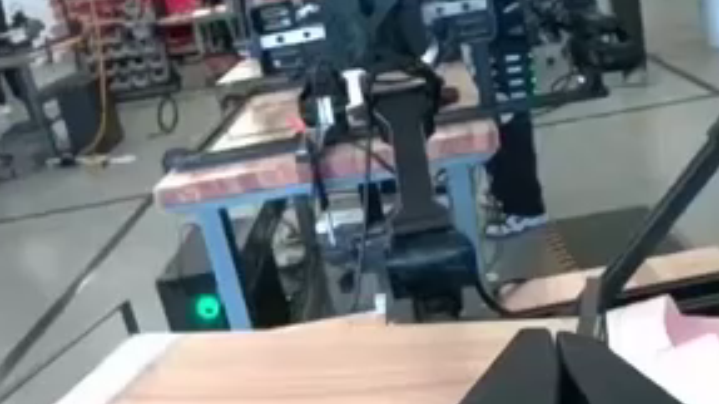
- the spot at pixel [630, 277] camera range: 79.9 cm.
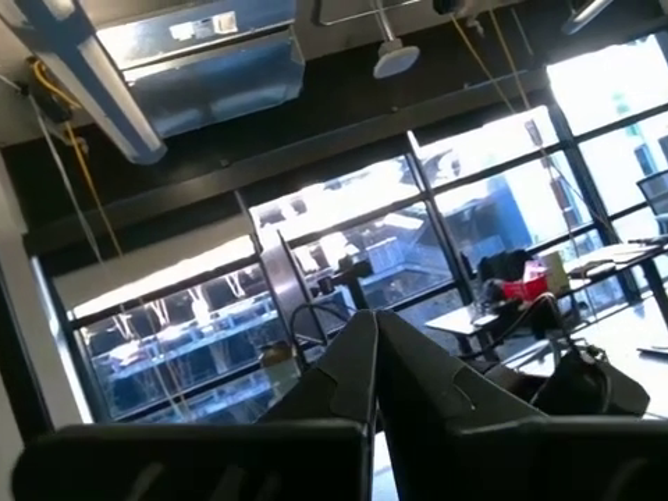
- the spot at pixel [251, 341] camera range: 346.8 cm.
